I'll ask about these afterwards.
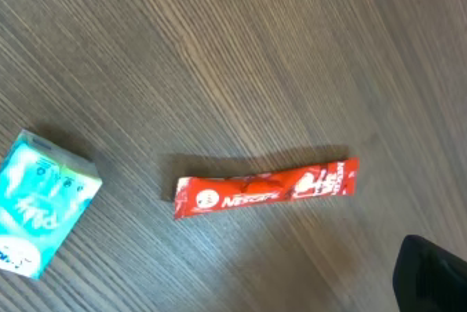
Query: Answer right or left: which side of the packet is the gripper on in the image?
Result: Right.
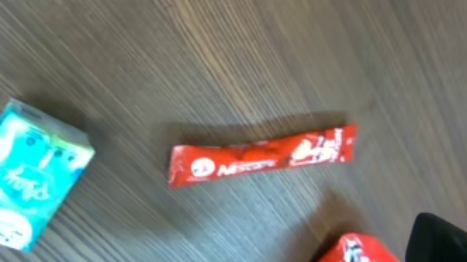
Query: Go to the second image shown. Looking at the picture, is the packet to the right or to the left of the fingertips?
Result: Left.
